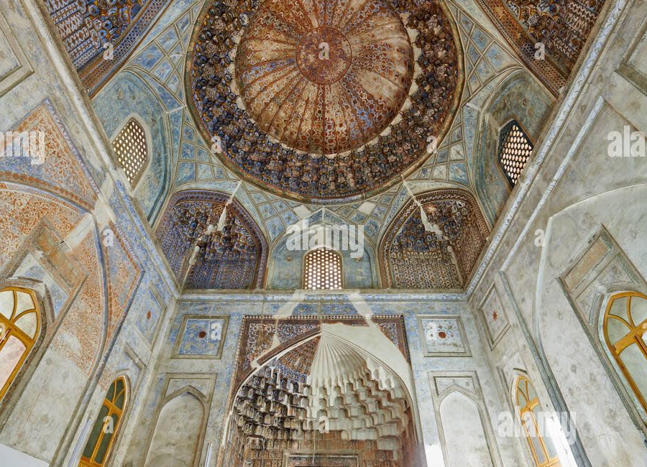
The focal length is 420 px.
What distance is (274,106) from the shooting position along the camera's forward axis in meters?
11.4

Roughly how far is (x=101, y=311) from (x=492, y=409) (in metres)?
7.48

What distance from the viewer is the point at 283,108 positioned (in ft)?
37.7

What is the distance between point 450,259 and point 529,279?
3571 millimetres

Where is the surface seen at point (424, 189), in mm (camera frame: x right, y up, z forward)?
(2569, 1075, 10738)

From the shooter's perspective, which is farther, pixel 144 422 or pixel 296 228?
pixel 296 228

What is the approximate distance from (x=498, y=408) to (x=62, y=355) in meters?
7.74

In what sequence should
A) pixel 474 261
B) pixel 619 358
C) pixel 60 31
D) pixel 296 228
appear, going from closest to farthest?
pixel 619 358
pixel 60 31
pixel 474 261
pixel 296 228

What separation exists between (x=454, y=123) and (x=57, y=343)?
8939 millimetres

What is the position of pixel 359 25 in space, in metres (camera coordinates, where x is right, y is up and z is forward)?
(0.88, 4.96, 10.61)

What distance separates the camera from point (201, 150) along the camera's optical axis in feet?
33.5

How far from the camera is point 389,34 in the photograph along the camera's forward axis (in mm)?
10521

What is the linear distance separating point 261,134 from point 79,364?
7.04 m

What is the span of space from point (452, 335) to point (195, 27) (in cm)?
851

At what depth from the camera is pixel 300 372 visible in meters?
9.62

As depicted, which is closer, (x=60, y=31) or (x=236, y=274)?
(x=60, y=31)

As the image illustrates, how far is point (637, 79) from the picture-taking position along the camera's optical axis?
5221mm

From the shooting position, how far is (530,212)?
7.31m

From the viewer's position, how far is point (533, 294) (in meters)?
7.03

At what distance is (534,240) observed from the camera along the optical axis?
7.16 m

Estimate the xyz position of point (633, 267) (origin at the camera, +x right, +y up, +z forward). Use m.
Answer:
(3.82, -0.44, 5.10)

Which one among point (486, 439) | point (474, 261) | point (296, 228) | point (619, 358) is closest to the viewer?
point (619, 358)
